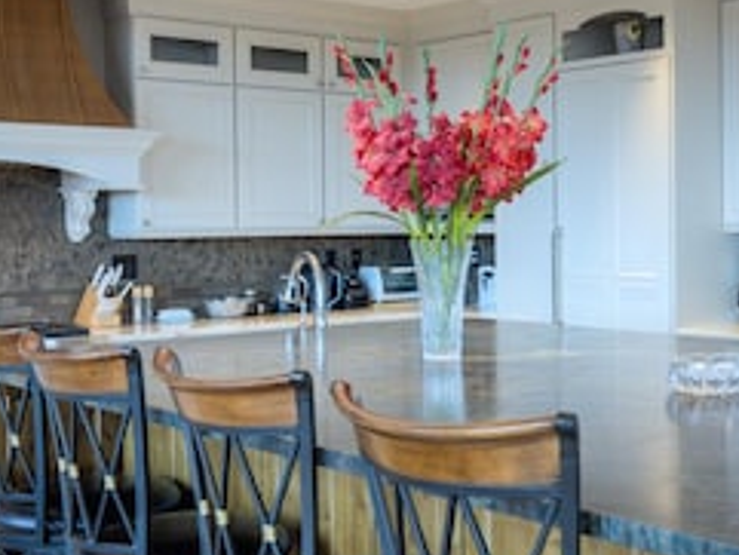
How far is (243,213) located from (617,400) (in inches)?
162

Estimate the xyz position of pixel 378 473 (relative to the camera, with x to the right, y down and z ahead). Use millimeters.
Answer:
(16, 254, 1579)

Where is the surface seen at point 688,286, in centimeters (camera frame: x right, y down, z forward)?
(141, 4, 517)

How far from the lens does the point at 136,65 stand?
5.86m

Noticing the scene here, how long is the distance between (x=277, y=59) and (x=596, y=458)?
4.85 m

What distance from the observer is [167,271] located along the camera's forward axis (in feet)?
20.7

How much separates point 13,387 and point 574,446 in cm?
199

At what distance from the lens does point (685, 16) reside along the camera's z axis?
16.8 feet

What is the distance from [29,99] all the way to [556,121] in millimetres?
2334

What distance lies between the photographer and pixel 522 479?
137 cm

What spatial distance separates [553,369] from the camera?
2.75 metres

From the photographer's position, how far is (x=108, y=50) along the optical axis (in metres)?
6.05

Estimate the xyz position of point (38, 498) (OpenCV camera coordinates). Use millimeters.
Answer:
(-671, 459, 2656)

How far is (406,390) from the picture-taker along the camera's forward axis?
244 cm

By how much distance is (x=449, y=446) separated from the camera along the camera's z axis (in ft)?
4.61

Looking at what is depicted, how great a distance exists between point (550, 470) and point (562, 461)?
20 mm

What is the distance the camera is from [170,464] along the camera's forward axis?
3050 millimetres
